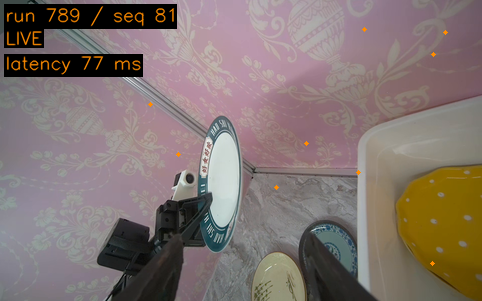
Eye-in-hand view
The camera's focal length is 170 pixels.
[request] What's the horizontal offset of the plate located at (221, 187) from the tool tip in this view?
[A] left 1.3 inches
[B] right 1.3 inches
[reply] A
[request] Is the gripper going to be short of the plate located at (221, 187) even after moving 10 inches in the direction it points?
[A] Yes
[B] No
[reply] B
